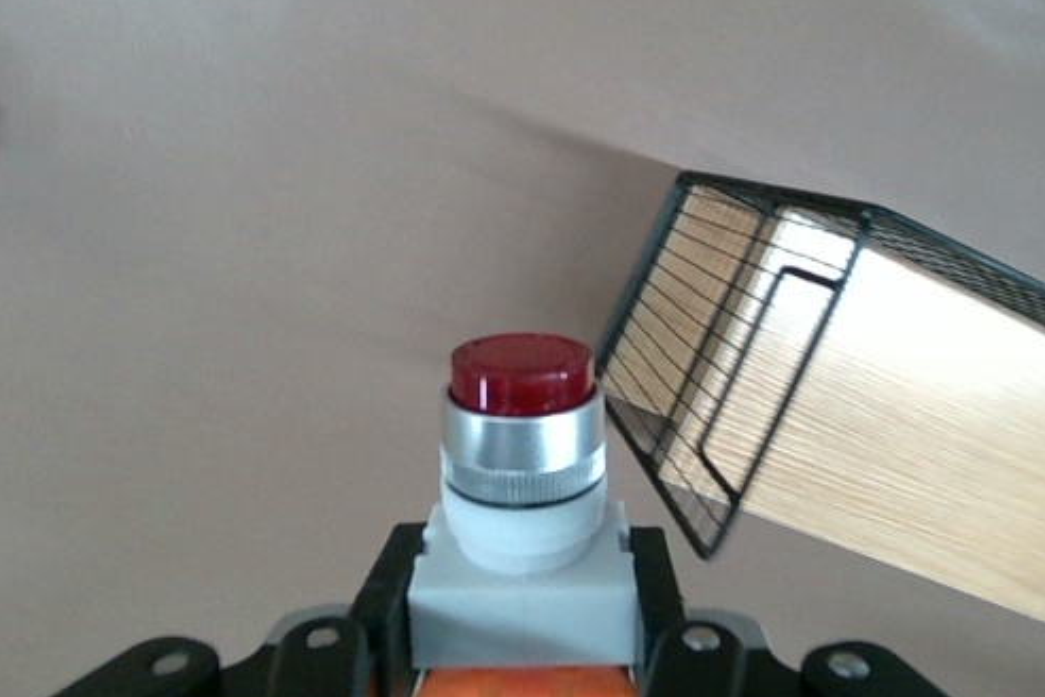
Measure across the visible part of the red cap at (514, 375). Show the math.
Physical size: about 2.2 cm
Opposite edges: (453, 375), (593, 375)
Apparent size = 593 - 453 = 140 px
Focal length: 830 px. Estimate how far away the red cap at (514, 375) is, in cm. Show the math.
Depth = focal length * physical size / apparent size = 830 * 2.2 / 140 = 13.0 cm
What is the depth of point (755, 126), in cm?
55.2
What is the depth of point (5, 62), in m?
0.474
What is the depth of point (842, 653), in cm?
11.0
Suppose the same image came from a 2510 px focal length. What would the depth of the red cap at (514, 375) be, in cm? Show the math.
Depth = focal length * physical size / apparent size = 2510 * 2.2 / 140 = 39.4 cm
